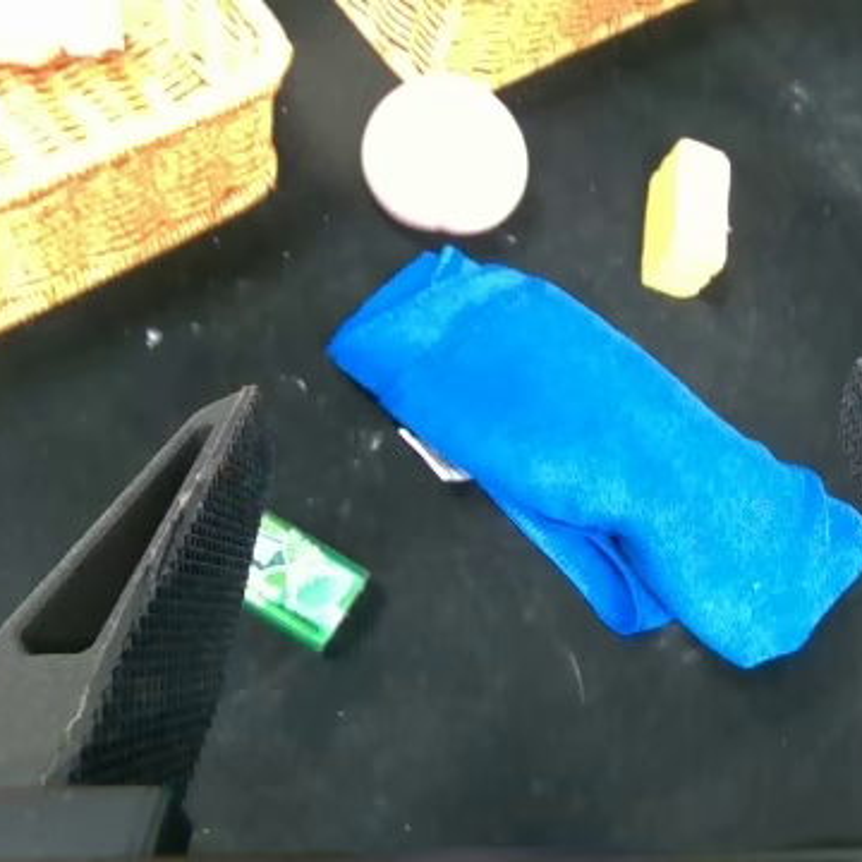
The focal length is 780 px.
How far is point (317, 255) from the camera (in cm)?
32.3
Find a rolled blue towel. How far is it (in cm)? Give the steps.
Location: (606, 456)
Edges: (369, 299), (816, 626)
Size in the image = sqrt((816 - 369)^2 + (626 - 299)^2) = 554 px
Physical size ≈ 19.9 cm
Distance from the camera = focal length * physical size / size in the image = 780 * 19.9 / 554 = 28.0 cm
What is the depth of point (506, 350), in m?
0.286
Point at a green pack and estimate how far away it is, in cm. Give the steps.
Location: (305, 583)
Edges: (271, 621), (320, 542)
Size in the image = sqrt((320 - 271)^2 + (621 - 542)^2) = 93 px
Physical size ≈ 3.0 cm
Distance from the camera = focal length * physical size / size in the image = 780 * 3.0 / 93 = 25.2 cm
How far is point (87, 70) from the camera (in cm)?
31.6
